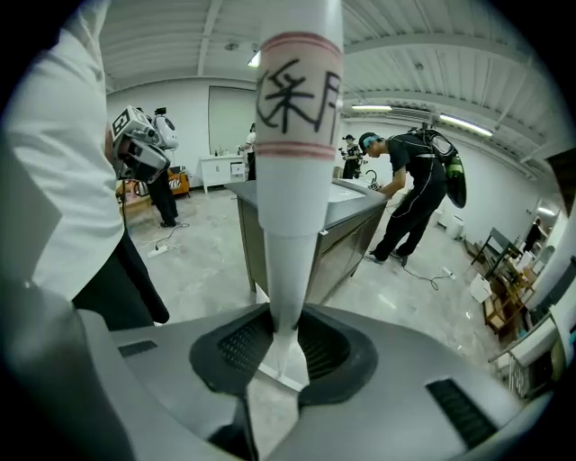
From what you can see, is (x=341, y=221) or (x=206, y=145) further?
(x=206, y=145)

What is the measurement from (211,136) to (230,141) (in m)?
0.50

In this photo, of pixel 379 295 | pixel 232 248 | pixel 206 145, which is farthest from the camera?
pixel 206 145

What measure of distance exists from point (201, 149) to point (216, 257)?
2880mm

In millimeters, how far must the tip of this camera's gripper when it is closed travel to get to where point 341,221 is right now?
281

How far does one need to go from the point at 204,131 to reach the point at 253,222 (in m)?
3.45

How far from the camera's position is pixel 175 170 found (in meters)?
2.29

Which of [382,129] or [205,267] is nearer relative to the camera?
[205,267]

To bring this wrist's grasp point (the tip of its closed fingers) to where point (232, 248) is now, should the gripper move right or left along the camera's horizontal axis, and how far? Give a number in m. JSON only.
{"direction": "left", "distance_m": 0.563}

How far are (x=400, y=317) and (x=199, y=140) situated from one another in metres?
4.33

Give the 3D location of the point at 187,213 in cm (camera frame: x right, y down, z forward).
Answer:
(-160.4, -36.2, 188.2)

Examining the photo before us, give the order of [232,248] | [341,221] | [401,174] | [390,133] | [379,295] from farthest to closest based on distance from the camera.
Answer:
[390,133], [232,248], [379,295], [401,174], [341,221]

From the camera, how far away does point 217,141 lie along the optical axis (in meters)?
2.67

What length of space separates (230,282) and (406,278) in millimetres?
1721

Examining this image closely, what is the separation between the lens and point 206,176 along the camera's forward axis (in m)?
2.53

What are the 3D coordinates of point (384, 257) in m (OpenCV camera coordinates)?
(1.051, 0.224, 1.290)

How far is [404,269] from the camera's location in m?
1.26

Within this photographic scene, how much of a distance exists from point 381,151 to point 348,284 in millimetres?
1222

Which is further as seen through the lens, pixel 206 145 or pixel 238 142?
pixel 238 142

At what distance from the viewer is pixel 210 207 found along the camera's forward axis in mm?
2119

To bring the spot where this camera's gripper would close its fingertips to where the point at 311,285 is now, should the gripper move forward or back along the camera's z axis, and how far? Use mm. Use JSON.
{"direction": "forward", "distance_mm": 302}

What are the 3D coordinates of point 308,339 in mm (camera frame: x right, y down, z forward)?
(15, 77, 87)

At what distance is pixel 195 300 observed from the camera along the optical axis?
82.7cm

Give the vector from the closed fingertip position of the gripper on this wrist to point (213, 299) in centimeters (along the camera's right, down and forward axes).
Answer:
(-52.9, 40.2, 75.9)

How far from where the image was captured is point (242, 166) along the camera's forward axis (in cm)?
275.4

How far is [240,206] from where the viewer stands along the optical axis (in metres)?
0.58

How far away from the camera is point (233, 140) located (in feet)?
9.40
